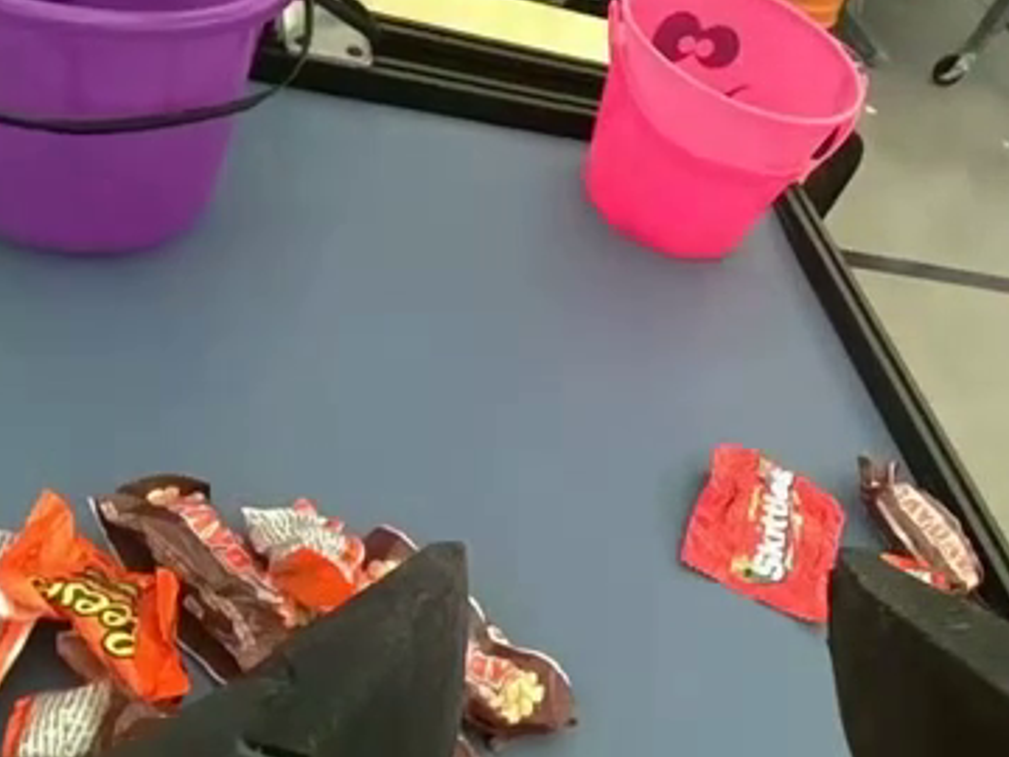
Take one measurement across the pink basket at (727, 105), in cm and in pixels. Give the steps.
True span: about 12.2 cm
Opposite edges: (610, 70), (811, 170)
Span in the image = sqrt((811 - 610)^2 + (170 - 70)^2) = 225 px
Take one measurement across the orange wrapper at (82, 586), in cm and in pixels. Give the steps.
True span: about 5.8 cm
Opposite edges: (16, 541), (175, 650)
Span in the image = sqrt((175 - 16)^2 + (650 - 541)^2) = 193 px
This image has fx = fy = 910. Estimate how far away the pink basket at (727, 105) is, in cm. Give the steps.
Distance = focal length * true span / span in the image = 910 * 12.2 / 225 = 49.3 cm
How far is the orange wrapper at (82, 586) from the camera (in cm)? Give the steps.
Distance = focal length * true span / span in the image = 910 * 5.8 / 193 = 27.3 cm
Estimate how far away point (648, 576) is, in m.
0.391
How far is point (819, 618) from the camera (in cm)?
40.5
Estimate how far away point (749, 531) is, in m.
0.416
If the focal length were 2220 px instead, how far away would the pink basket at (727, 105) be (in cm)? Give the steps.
Distance = focal length * true span / span in the image = 2220 * 12.2 / 225 = 120.4 cm
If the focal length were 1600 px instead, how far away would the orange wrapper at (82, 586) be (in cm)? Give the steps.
Distance = focal length * true span / span in the image = 1600 * 5.8 / 193 = 48.1 cm
